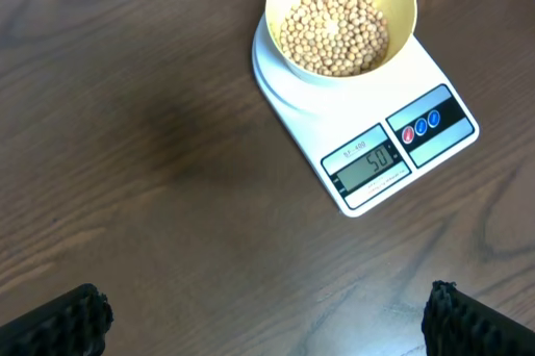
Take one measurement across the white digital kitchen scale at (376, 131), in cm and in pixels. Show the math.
Physical span ≈ 15.1 cm
Opposite edges: (289, 131), (420, 45)
Span in pixels = √((420 - 289)² + (131 - 45)²) = 157 px
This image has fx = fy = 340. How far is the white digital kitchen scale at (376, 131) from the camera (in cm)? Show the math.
Depth = focal length · physical span / span in pixels = 340 · 15.1 / 157 = 32.7 cm
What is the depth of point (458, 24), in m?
0.350
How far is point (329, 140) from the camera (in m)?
0.311
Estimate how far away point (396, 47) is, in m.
0.285
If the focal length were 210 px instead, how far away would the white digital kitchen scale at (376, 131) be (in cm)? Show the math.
Depth = focal length · physical span / span in pixels = 210 · 15.1 / 157 = 20.2 cm
